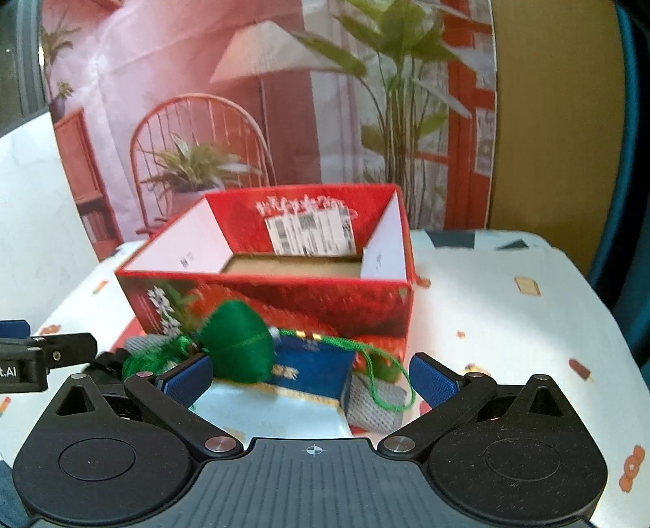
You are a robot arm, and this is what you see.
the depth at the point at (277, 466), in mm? 51 mm
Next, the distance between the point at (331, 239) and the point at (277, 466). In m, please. 0.423 m
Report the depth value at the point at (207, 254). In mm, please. 452 mm
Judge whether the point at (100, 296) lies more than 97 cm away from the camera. No
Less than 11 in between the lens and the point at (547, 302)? No
